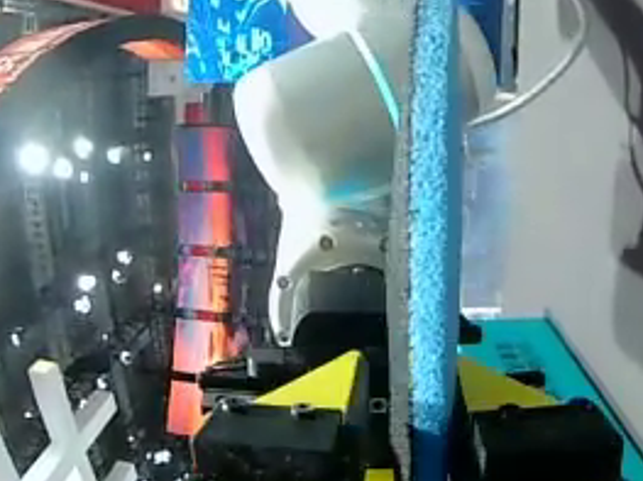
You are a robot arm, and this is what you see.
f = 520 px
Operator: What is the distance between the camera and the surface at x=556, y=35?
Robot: Approximately 616 millimeters.
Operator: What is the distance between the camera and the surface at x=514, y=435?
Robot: Approximately 78 millimeters.
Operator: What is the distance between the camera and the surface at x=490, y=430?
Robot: Approximately 80 millimeters.
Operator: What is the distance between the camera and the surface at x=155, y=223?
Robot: Approximately 7017 millimeters.
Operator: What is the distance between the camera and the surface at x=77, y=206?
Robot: Approximately 5779 millimeters.
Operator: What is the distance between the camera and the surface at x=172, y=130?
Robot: Approximately 6756 millimeters.
